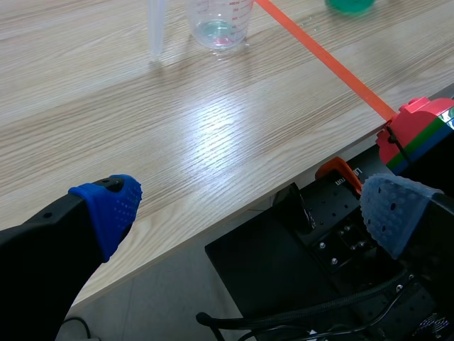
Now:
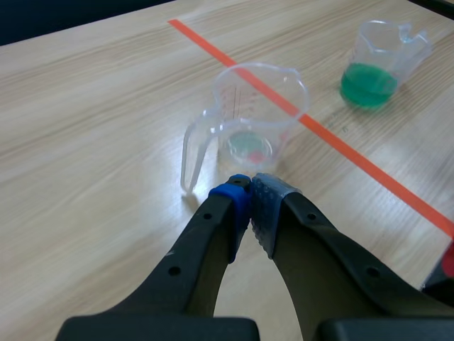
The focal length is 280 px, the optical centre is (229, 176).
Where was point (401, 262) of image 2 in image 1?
[328, 131]
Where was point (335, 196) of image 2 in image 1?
[286, 77]
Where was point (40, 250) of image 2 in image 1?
[32, 84]
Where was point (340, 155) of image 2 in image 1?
[304, 48]
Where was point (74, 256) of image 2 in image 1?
[57, 91]
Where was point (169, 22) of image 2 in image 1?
out of view
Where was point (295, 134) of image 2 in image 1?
[266, 28]
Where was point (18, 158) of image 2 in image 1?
[24, 22]
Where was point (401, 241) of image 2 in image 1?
[336, 117]
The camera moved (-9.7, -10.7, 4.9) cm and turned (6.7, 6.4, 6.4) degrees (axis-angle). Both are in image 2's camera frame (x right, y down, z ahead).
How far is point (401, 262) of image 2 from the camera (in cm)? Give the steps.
Match in image 1: (328, 131)
Lens distortion: small
Without the rotation = (328, 131) rotated by (-6.7, -6.4, -6.4) degrees = (289, 156)
Disparity in x = 289 - 401 = -112 px
Pixels from centre = 289 - 229 = 60 px
Depth = (focal length * move right - pixels from centre * move ahead) / disparity = (280 * (-9.7) - 60 * 4.9) / (-112) = (-2716 - 294) / (-112) = -3010 / (-112) = 26.9 cm
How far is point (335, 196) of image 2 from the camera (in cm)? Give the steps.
Match in image 1: (286, 77)
Lens distortion: small
Without the rotation = (286, 77) rotated by (-6.7, -6.4, -6.4) degrees = (244, 110)
Disparity in x = 244 - 335 = -91 px
Pixels from centre = 244 - 229 = 15 px
Depth = (focal length * move right - pixels from centre * move ahead) / disparity = (280 * (-9.7) - 15 * 4.9) / (-91) = (-2716 - 73.5) / (-91) = -2789.5 / (-91) = 30.7 cm
